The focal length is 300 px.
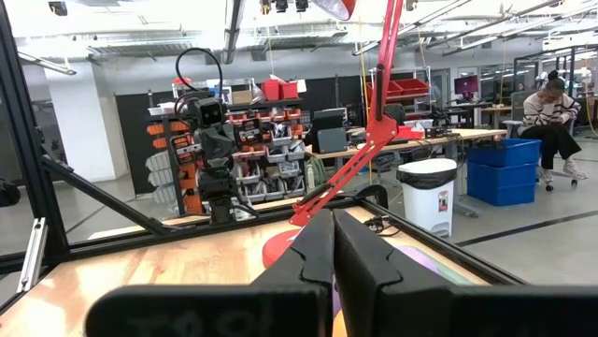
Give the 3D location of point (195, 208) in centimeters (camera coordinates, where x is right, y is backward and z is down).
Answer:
(-84.2, -243.6, 30.4)

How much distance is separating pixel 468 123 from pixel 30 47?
19.685 feet

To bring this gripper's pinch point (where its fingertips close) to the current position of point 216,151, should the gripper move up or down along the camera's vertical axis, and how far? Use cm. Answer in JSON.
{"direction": "up", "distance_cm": 5.6}

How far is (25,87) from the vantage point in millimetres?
610

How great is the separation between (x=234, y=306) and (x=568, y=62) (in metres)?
5.905

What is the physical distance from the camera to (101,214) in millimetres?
3380

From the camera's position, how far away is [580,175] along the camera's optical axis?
9.561ft

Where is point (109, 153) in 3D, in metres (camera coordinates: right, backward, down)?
(-2.728, -4.300, -0.236)

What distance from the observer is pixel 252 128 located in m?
2.175

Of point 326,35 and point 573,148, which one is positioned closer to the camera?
point 573,148

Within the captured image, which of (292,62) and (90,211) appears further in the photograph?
(292,62)

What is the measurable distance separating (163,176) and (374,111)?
2347mm

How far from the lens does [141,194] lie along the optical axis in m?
3.534

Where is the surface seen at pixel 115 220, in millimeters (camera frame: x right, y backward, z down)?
(-1941, -3153, 524)

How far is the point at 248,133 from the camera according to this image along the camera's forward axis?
2.176m

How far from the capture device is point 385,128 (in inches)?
18.80

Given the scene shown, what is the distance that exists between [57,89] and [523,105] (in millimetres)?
5825

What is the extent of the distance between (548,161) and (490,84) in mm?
2345

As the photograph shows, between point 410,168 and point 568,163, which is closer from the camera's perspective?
point 410,168

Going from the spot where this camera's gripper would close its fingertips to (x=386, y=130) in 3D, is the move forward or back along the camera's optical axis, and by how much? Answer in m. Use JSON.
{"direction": "forward", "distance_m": 0.369}

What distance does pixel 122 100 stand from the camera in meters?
3.414

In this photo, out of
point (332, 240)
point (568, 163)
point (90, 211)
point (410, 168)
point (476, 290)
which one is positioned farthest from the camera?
point (90, 211)

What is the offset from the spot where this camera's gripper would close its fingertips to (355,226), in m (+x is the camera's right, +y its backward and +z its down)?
(0.006, 0.021, -0.002)

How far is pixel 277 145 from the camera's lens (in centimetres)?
221.1

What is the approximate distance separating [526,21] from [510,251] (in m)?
4.390

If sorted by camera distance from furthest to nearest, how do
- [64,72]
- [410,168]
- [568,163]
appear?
[64,72]
[568,163]
[410,168]

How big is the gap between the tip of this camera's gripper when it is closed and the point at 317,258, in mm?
41
